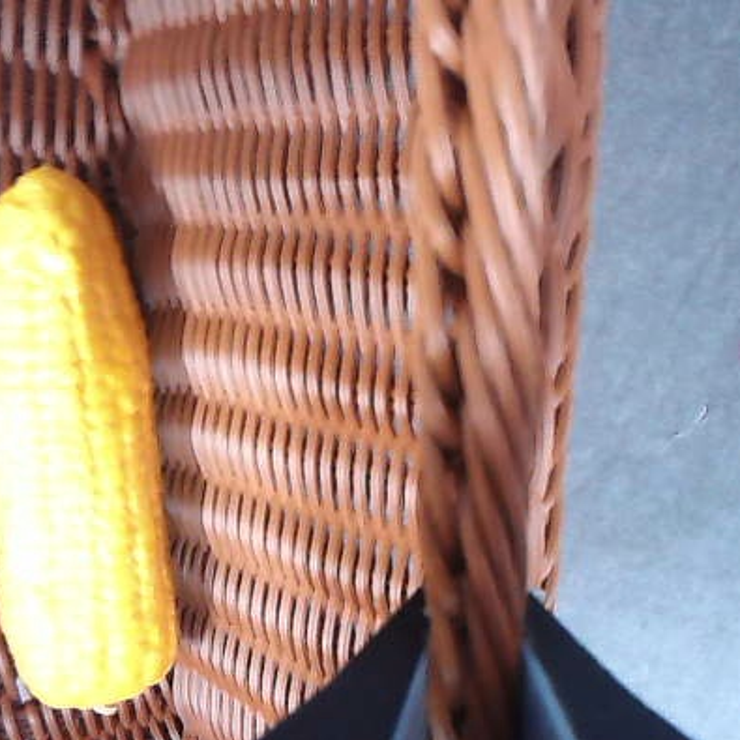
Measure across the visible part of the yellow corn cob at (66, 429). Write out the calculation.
Physical size ≈ 13.9 cm
Endpoints: (34, 170), (100, 704)
Apparent size = √((100 − 34)² + (704 − 170)²) = 538 px
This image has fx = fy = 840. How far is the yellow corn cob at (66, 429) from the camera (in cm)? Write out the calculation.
Distance from the camera = focal length × physical size / apparent size = 840 × 13.9 / 538 = 21.7 cm
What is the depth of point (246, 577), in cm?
22.0
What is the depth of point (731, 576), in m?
0.316
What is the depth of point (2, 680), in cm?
24.2
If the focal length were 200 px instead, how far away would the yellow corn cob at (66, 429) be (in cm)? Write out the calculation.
Distance from the camera = focal length × physical size / apparent size = 200 × 13.9 / 538 = 5.2 cm
